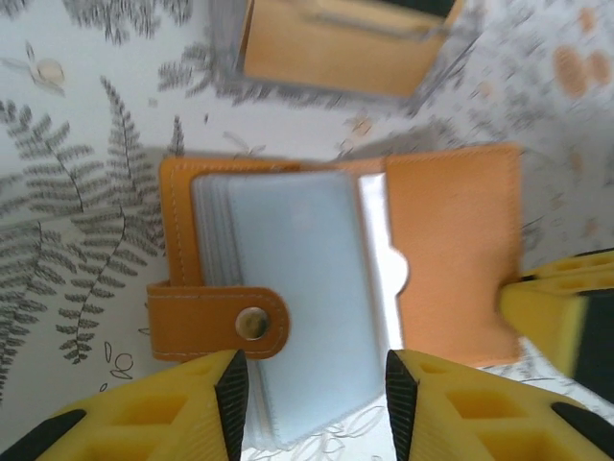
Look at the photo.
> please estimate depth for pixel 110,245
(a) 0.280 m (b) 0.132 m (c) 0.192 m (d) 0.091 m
(b)
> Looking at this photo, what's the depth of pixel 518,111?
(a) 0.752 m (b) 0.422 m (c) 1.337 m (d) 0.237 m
(d)
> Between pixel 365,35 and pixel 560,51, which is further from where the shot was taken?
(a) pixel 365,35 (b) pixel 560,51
(b)
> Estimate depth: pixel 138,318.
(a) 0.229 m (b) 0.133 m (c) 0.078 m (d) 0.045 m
(b)
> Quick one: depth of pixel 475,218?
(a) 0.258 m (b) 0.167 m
(b)
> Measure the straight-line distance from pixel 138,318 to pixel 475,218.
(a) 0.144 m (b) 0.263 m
(a)
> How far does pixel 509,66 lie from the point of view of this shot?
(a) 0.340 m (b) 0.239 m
(b)
